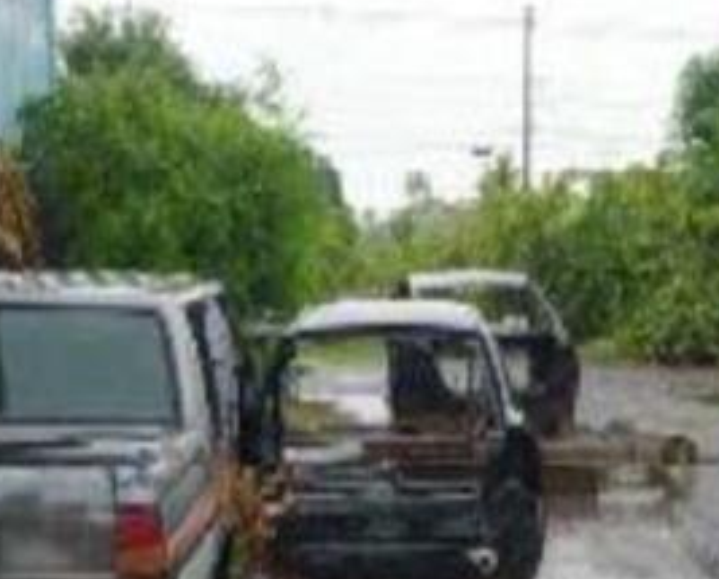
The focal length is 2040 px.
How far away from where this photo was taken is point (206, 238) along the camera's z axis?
1770cm

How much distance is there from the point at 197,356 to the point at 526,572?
270 cm

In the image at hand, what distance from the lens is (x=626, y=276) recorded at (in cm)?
3407

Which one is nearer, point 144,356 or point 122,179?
point 144,356

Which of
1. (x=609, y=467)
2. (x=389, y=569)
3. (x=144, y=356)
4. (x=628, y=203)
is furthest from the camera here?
(x=628, y=203)

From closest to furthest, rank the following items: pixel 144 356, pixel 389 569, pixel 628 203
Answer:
pixel 144 356 → pixel 389 569 → pixel 628 203

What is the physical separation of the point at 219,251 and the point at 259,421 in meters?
6.67

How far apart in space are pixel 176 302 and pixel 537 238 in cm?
2642

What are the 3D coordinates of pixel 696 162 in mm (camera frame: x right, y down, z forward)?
(6163, -2315, 37247)

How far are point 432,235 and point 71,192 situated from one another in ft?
79.1

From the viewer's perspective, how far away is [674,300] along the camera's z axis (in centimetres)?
3210

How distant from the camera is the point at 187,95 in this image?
809 inches

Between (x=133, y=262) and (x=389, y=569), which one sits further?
(x=133, y=262)

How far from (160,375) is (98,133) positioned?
31.9ft

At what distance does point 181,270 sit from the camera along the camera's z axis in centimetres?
1748

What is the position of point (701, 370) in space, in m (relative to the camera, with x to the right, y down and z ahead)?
(5.08, 1.20, 30.30)

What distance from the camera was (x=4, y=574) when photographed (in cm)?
725

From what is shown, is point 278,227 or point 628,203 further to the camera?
point 628,203

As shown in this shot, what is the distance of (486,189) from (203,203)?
21.4 meters

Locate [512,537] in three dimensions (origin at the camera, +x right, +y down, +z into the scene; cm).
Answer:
(83, 133, 1104)

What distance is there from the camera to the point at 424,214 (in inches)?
2627

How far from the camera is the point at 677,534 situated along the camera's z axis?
13.3 metres

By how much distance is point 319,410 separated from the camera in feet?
39.9
